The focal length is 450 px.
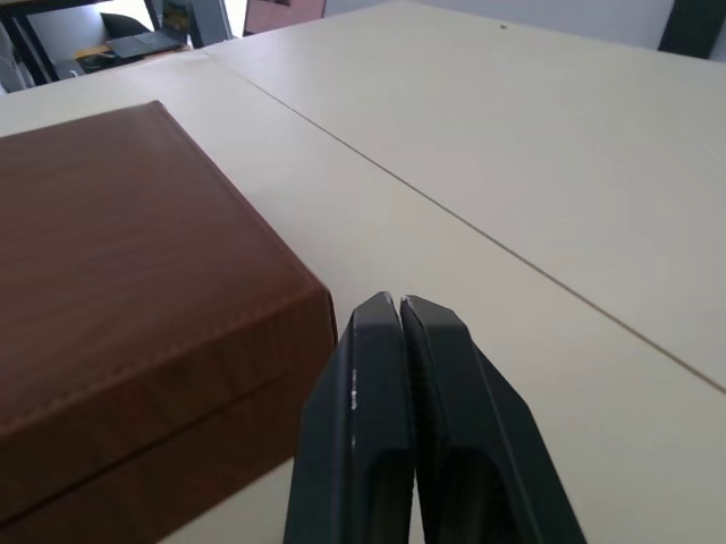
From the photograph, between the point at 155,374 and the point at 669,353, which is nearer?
the point at 155,374

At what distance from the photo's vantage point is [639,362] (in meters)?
0.20

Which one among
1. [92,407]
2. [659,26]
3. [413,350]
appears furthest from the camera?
[659,26]

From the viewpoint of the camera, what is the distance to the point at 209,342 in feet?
0.40

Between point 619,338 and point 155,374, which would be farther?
point 619,338

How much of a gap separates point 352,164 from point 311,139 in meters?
0.07

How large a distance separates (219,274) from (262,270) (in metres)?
0.01

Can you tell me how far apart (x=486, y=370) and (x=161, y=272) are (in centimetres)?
11.3

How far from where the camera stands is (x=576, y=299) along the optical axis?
0.23 metres

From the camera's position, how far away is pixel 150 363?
0.12m

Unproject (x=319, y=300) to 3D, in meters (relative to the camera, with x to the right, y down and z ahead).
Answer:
(-0.014, 0.009, 0.140)

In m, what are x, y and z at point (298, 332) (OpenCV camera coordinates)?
(-0.021, 0.020, 0.142)

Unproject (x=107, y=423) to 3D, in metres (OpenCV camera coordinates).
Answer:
(-0.069, 0.041, 0.118)

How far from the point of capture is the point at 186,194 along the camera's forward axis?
18.7 cm

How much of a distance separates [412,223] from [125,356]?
0.20 meters

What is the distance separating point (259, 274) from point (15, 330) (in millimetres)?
71

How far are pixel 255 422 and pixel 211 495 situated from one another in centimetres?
3.8

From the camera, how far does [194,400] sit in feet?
0.43

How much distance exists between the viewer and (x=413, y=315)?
0.08m

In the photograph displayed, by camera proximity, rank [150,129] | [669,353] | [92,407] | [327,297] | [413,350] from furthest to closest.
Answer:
[150,129], [669,353], [327,297], [92,407], [413,350]

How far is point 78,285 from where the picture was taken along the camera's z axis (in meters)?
0.14

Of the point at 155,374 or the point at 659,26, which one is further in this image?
the point at 659,26

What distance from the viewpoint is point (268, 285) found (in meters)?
0.14
